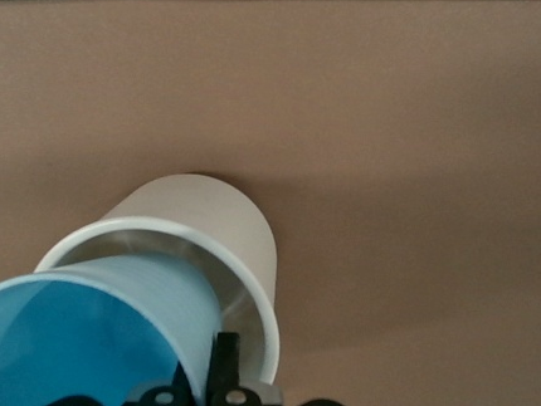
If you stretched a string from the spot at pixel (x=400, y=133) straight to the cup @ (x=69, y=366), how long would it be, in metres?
0.170
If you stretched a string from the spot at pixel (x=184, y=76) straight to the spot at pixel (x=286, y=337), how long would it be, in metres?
0.145
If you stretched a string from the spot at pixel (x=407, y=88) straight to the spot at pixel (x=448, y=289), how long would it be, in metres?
0.102
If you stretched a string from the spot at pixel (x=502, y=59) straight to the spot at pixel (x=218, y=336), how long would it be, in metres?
0.170
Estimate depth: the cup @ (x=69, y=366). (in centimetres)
17.3
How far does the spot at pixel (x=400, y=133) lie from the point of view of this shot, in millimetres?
228
